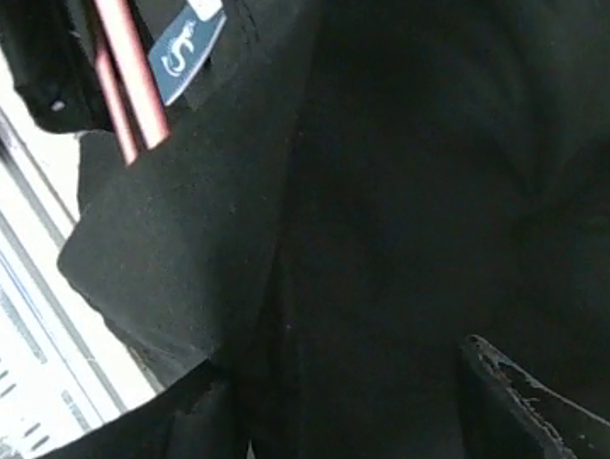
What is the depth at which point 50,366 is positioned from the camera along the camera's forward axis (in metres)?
0.470

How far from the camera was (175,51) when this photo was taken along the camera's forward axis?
174 mm

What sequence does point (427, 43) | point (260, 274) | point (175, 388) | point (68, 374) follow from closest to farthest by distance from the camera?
point (175, 388), point (260, 274), point (427, 43), point (68, 374)

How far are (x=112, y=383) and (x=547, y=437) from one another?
0.415m

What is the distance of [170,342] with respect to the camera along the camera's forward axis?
131 mm

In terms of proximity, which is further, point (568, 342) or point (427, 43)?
point (568, 342)

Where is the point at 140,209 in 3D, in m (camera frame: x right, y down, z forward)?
(-0.029, -0.003, 0.121)

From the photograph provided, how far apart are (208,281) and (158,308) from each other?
12 millimetres

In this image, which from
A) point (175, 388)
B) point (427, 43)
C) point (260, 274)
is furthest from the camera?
point (427, 43)

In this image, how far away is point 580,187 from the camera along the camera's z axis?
0.342 m

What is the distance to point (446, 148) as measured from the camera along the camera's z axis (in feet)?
0.955

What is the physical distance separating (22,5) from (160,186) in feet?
0.355

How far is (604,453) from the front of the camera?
2.92 inches

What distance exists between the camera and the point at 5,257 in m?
0.484

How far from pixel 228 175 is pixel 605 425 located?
7.5cm

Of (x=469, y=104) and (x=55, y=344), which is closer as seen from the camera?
(x=469, y=104)

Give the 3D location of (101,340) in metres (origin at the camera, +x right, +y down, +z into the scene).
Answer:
(-0.138, 0.076, 0.460)

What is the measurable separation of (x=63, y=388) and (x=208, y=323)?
1.257 feet

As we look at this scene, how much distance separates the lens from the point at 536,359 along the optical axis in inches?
12.08

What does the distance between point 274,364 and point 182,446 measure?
48 mm

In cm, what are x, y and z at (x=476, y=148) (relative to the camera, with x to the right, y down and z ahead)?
(7.8, -3.6, 29.8)

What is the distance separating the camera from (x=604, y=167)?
352 millimetres

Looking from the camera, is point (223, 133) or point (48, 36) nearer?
point (223, 133)
